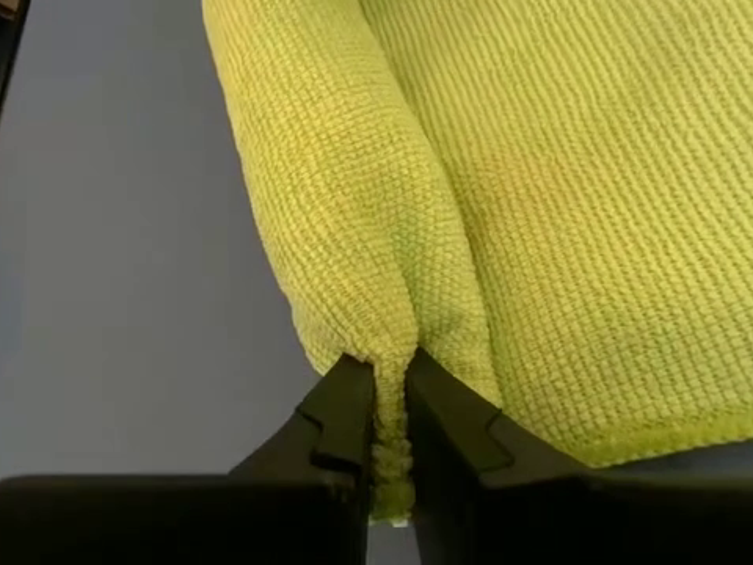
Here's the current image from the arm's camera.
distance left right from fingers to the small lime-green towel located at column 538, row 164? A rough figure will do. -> Right: 4 cm.
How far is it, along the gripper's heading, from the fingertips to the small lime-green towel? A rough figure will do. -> 2 cm.
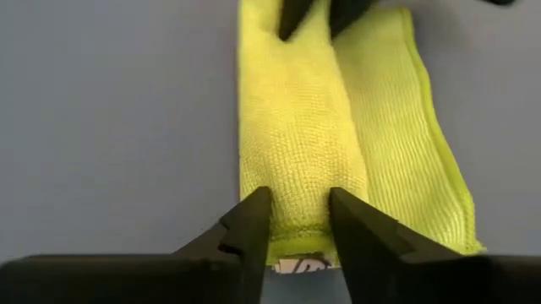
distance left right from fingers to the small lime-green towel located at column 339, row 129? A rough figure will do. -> Right: 2 cm.
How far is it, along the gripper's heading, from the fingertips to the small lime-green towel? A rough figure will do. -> 3 cm.
